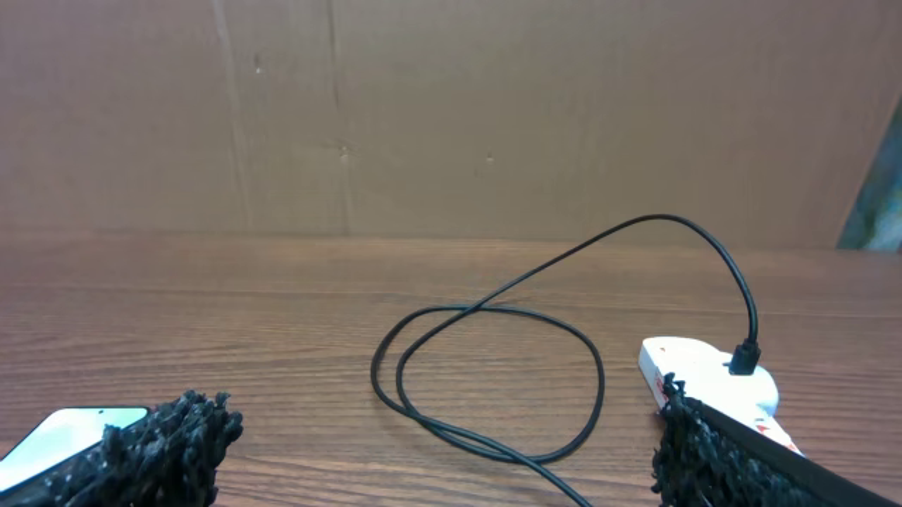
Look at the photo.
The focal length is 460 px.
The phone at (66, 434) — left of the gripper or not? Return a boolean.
true
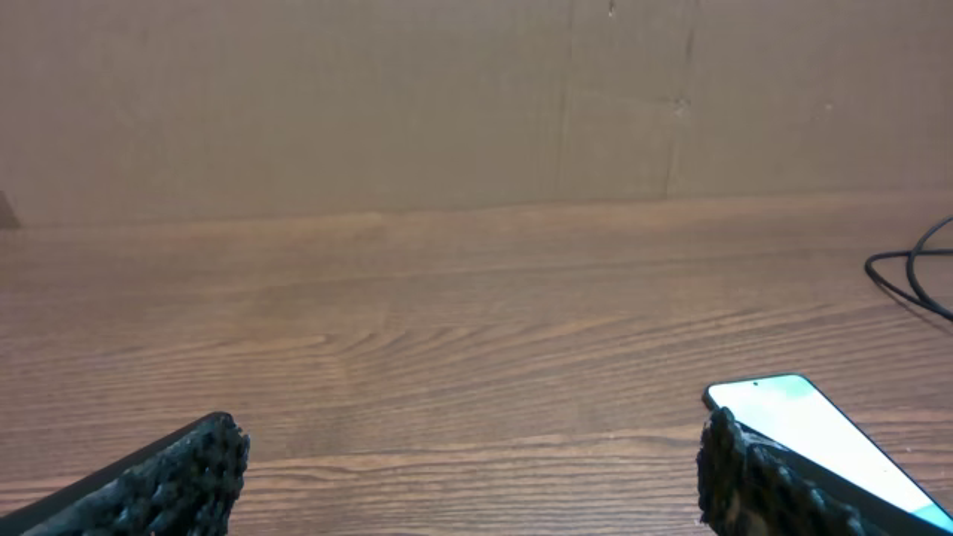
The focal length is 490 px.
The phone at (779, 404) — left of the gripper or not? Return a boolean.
false
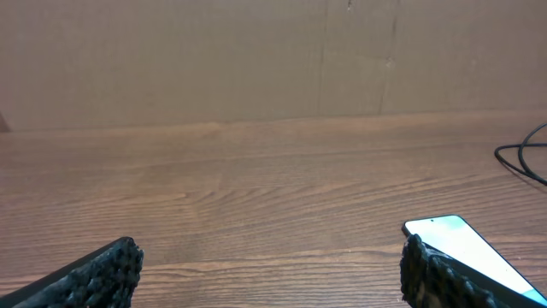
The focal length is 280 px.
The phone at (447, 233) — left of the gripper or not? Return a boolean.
false
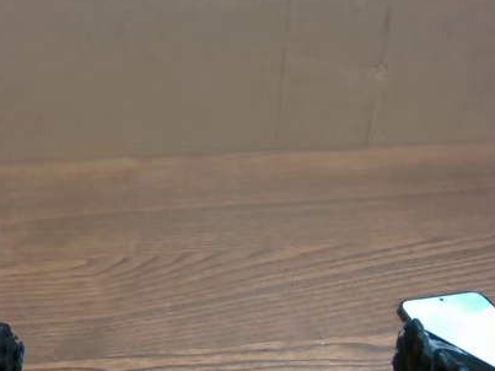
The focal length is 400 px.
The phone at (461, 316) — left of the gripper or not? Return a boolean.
false
